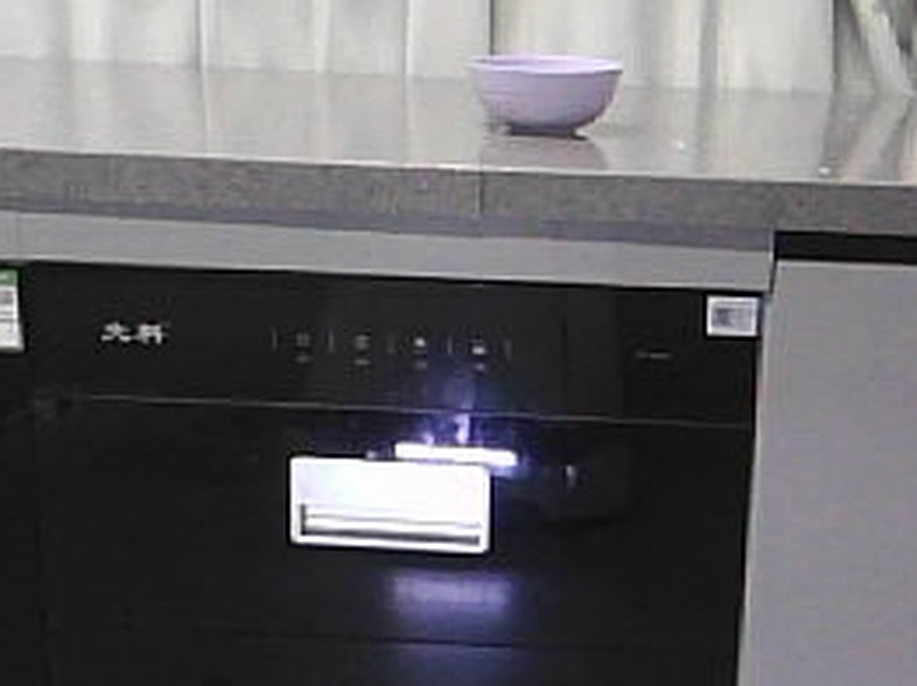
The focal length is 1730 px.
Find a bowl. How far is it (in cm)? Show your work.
Pixel: (533, 92)
Endpoints: (477, 92), (614, 92)
Apparent span = 614 - 477 = 137 px
Real span ≈ 11.6 cm
Distance = focal length · real span / apparent span = 1730 · 11.6 / 137 = 146.5 cm
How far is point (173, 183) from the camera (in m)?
1.339
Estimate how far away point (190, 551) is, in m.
1.453
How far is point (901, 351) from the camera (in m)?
1.354
